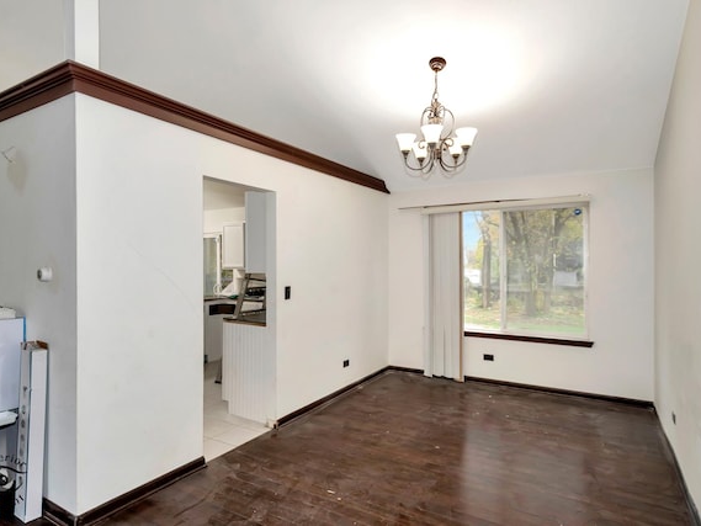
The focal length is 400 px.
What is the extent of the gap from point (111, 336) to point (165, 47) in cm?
196

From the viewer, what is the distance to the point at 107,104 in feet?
7.69

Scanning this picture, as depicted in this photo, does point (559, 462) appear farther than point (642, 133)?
No

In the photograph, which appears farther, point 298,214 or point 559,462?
point 298,214

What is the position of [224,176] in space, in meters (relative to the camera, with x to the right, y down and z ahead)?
(-0.96, -0.66, 3.10)

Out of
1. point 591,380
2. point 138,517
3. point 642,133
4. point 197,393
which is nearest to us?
point 138,517

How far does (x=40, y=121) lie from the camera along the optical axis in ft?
7.80

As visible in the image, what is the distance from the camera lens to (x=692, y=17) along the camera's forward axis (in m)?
2.27

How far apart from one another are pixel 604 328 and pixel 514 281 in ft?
3.27

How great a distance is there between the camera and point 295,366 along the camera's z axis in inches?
148

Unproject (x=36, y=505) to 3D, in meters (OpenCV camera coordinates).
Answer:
(-1.79, 1.39, 2.31)

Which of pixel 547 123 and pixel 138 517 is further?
pixel 547 123

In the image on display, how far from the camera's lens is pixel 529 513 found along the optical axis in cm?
234

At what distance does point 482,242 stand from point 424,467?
9.35 ft

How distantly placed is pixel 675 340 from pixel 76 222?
152 inches

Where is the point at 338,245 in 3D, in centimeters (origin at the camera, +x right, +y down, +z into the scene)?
(-13, -19, 437)

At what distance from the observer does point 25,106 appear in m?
2.45

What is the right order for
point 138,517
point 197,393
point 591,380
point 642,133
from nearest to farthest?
point 138,517 → point 197,393 → point 642,133 → point 591,380

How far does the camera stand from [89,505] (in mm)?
2244

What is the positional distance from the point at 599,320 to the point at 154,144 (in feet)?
14.3

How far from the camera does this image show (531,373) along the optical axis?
4528mm

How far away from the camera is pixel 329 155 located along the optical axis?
4168mm

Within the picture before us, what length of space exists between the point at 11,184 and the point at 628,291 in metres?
5.21
